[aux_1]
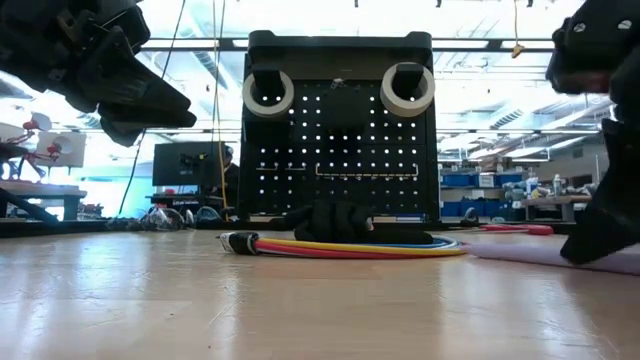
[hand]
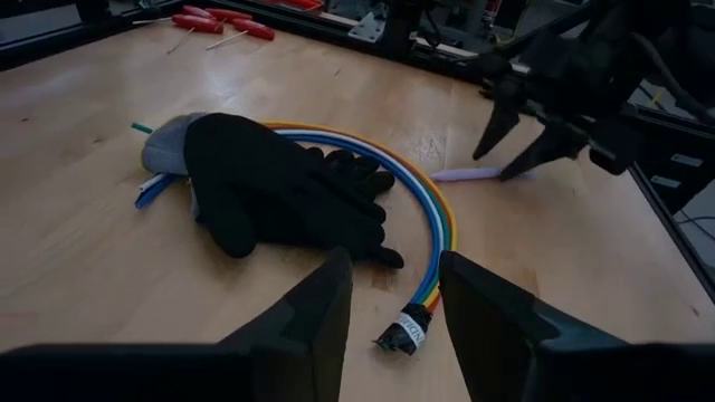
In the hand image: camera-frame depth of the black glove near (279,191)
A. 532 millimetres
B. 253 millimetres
B. 253 millimetres
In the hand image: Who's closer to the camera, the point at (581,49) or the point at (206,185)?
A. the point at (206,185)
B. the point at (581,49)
A. the point at (206,185)
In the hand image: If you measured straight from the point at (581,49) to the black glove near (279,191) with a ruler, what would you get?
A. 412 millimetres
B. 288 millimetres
B. 288 millimetres
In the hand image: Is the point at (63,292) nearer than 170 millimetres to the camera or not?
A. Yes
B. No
B. No
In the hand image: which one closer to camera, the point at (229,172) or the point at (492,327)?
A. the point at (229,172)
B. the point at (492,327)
B. the point at (492,327)
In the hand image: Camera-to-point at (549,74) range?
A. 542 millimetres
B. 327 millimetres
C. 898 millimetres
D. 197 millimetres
B. 327 millimetres
